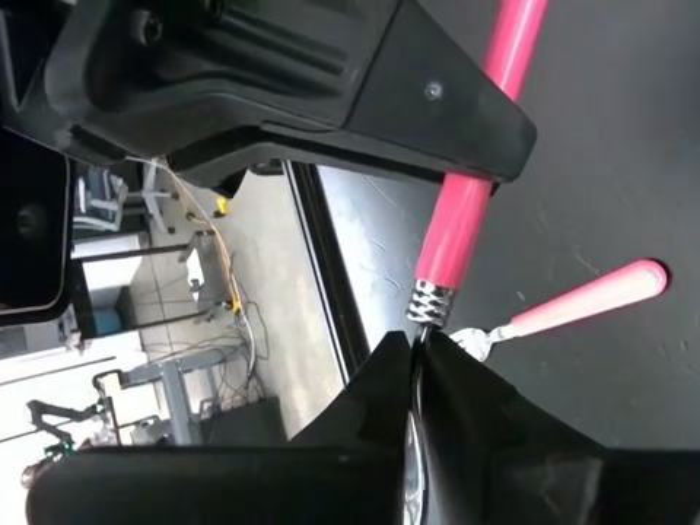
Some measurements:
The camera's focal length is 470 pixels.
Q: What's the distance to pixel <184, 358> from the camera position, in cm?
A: 296.7
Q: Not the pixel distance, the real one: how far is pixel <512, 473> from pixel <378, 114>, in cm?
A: 6.2
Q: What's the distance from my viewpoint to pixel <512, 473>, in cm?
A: 5.1
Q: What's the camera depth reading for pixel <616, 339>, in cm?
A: 25.9
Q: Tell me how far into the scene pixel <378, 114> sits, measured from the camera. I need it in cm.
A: 8.6
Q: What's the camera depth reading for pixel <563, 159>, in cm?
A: 27.0
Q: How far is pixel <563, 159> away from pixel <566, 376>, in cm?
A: 13.3
